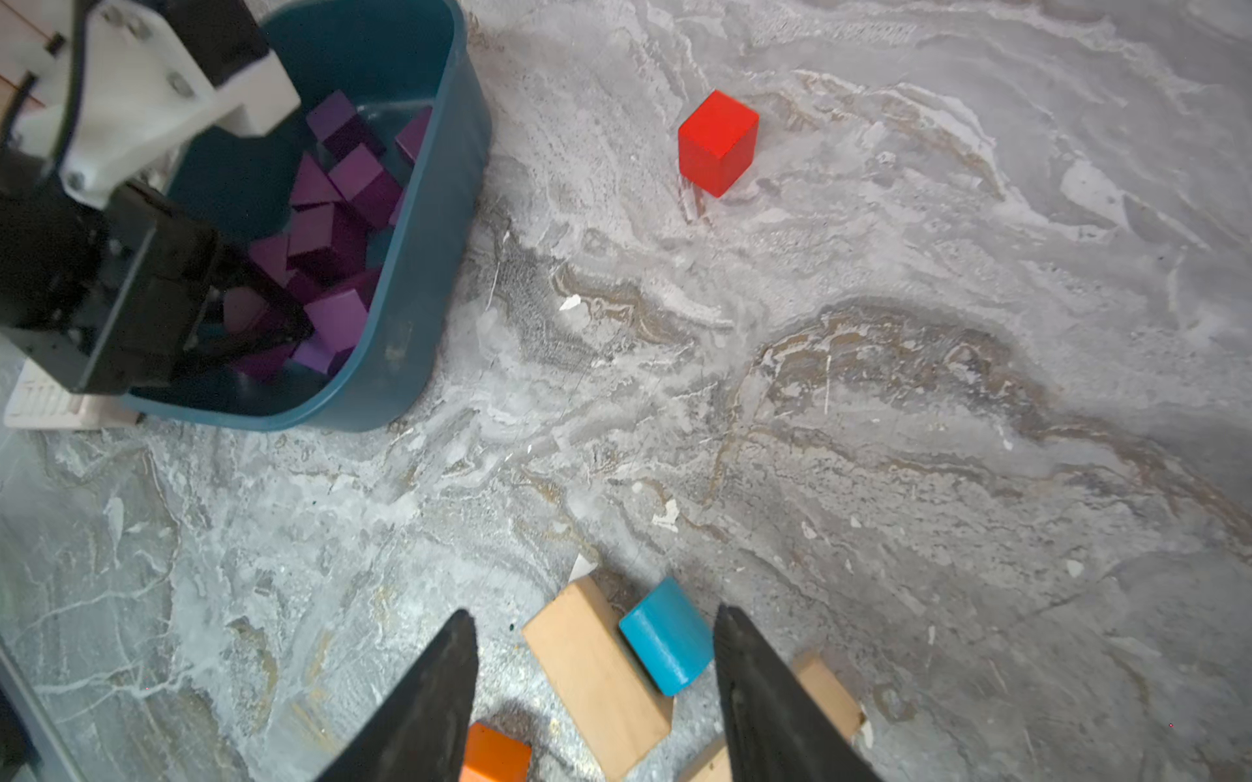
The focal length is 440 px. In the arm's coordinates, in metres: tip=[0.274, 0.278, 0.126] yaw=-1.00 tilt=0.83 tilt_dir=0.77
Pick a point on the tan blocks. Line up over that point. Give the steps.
Tan blocks: at (595, 684)
Spot straight below the gripper: (649, 598)
Gap right in the image: about -0.021 m
Gap up in the image: about -0.028 m
Image right, in the arm's axes = (cos(yaw), sin(yaw)) = (cos(-1.00), sin(-1.00)) = (0.540, -0.841)
Image up, in the arm's axes = (-sin(yaw), cos(yaw)) = (0.841, 0.540)
Move = gap right * image right + gap up * image up = -0.021 * (0.540, -0.841) + (-0.028) * (0.841, 0.540) = (-0.035, 0.003) m
Goal = tip + move = (0.274, 0.278) + (-0.035, 0.003) = (0.239, 0.281) m
Length of the move = sqrt((-0.035)^2 + 0.003^2) = 0.035 m
Lined up before the move (within 0.02 m)? 0.035 >= 0.02, so no
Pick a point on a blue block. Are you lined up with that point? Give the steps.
Blue block: at (668, 640)
Spot straight below the gripper: (649, 598)
Gap right in the image: about 0.006 m
Gap up in the image: about -0.012 m
Image right, in the arm's axes = (cos(yaw), sin(yaw)) = (cos(-1.00), sin(-1.00)) = (0.540, -0.841)
Image up, in the arm's axes = (-sin(yaw), cos(yaw)) = (0.841, 0.540)
Move = gap right * image right + gap up * image up = 0.006 * (0.540, -0.841) + (-0.012) * (0.841, 0.540) = (-0.007, -0.012) m
Goal = tip + move = (0.274, 0.278) + (-0.007, -0.012) = (0.267, 0.266) m
Length of the move = sqrt((-0.007)^2 + (-0.012)^2) = 0.014 m
Lined up (within 0.02 m)? 0.014 < 0.02, so yes
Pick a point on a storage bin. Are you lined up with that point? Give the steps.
Storage bin: at (441, 259)
Spot straight below the gripper: (649, 598)
Gap right in the image: about -0.110 m
Gap up in the image: about 0.158 m
Image right, in the arm's axes = (cos(yaw), sin(yaw)) = (cos(-1.00), sin(-1.00)) = (0.540, -0.841)
Image up, in the arm's axes = (-sin(yaw), cos(yaw)) = (0.841, 0.540)
Move = gap right * image right + gap up * image up = -0.110 * (0.540, -0.841) + 0.158 * (0.841, 0.540) = (0.073, 0.178) m
Goal = tip + move = (0.274, 0.278) + (0.073, 0.178) = (0.347, 0.456) m
Length of the move = sqrt(0.073^2 + 0.178^2) = 0.192 m
Lined up (within 0.02 m)? 0.192 >= 0.02, so no
